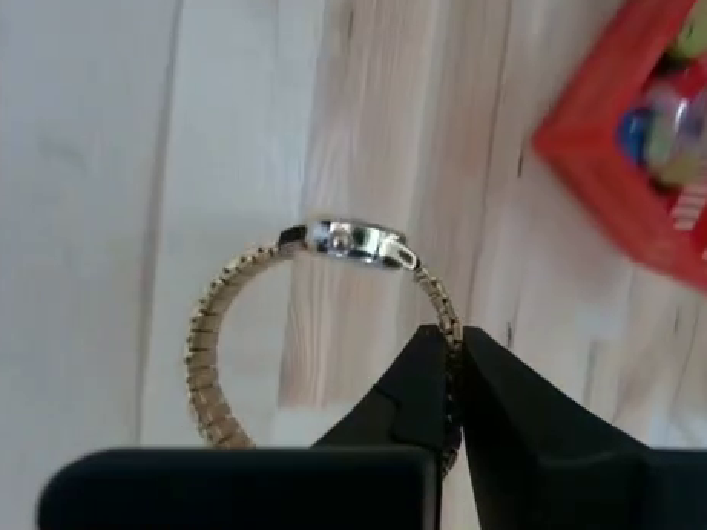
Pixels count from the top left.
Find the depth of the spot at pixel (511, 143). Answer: about 20.7 cm
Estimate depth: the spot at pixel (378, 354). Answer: about 19.7 cm
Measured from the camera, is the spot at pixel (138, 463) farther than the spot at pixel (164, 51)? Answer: no
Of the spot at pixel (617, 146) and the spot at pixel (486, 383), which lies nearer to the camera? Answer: the spot at pixel (486, 383)
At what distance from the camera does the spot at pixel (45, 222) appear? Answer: about 15.3 cm
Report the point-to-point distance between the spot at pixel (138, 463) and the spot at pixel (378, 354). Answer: about 16.3 cm
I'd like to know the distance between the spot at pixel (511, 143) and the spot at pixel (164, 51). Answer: about 13.5 cm
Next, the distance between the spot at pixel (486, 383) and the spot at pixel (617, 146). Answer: about 11.8 cm
